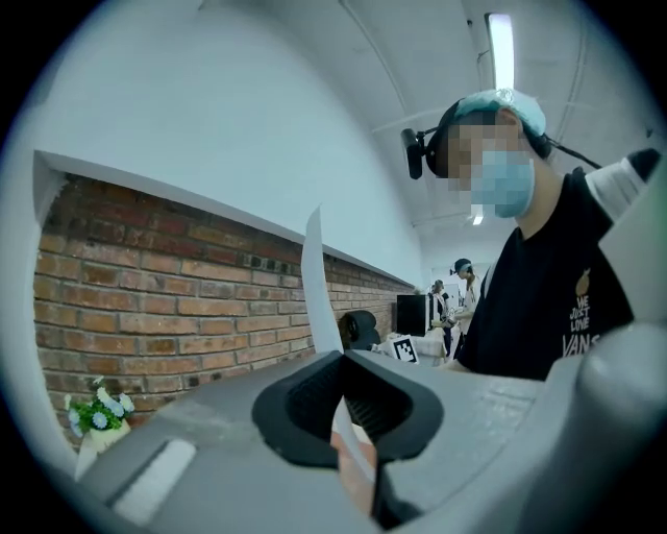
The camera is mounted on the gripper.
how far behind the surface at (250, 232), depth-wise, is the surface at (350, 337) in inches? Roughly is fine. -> 12 inches
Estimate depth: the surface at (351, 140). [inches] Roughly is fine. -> 40 inches
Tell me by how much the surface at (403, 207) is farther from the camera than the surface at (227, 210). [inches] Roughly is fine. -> 83 inches
